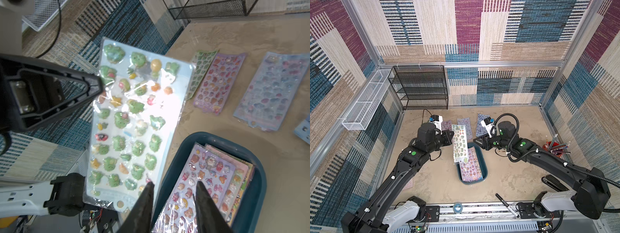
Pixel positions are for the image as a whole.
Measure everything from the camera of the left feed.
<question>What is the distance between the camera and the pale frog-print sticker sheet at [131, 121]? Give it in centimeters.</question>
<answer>15.3 centimeters, roughly.</answer>
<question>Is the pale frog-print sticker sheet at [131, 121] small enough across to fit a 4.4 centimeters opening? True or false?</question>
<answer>false</answer>
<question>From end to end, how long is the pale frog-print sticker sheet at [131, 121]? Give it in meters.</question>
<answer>Looks like 0.190 meters.</answer>
